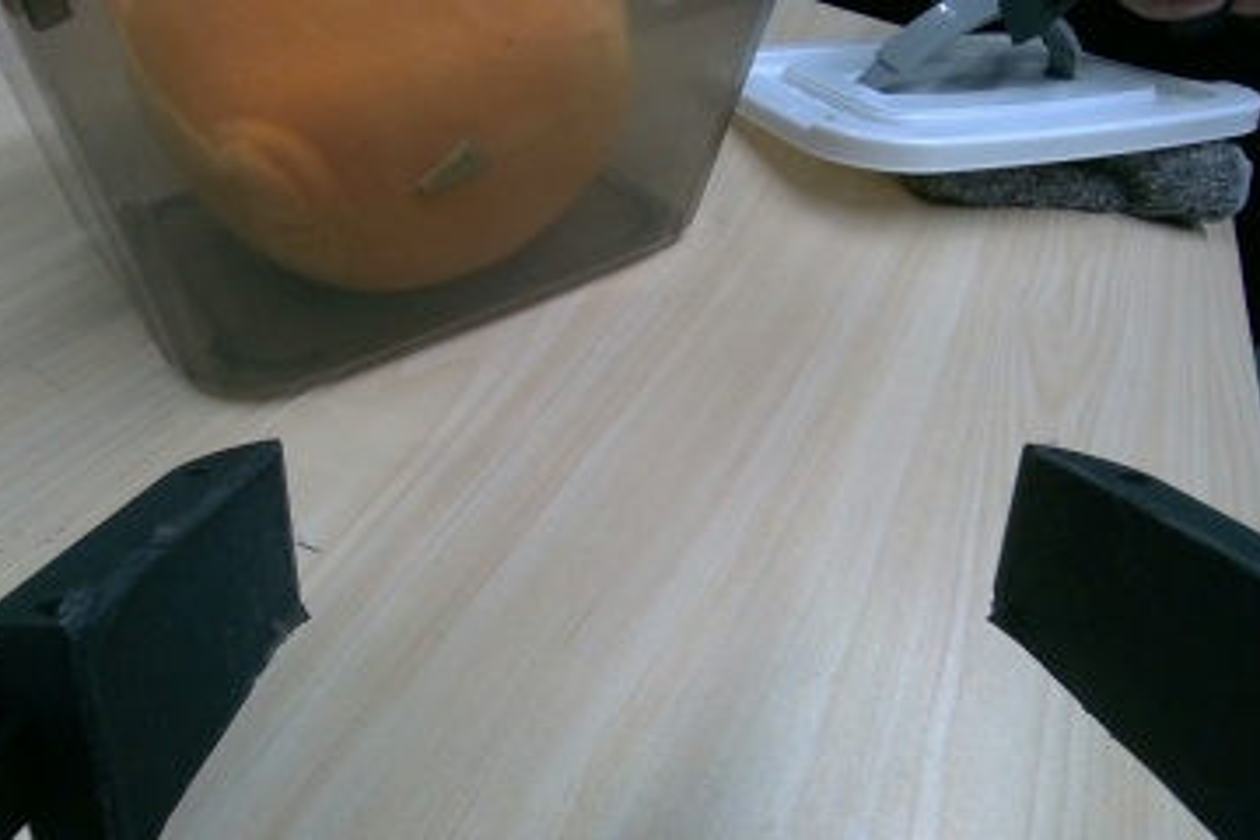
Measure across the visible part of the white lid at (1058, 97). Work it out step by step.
Real size ≈ 22.8 cm
Edge pixels: (747, 115), (1243, 87)
Size in pixels = √((1243 - 747)² + (115 - 87)²) = 497 px
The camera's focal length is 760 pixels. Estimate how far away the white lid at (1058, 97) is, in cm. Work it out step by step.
Distance = focal length × real size / size in pixels = 760 × 22.8 / 497 = 34.9 cm
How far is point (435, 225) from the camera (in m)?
0.20
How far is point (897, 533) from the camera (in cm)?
20.6
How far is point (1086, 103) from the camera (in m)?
0.33
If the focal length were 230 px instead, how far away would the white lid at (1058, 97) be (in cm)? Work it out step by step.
Distance = focal length × real size / size in pixels = 230 × 22.8 / 497 = 10.6 cm
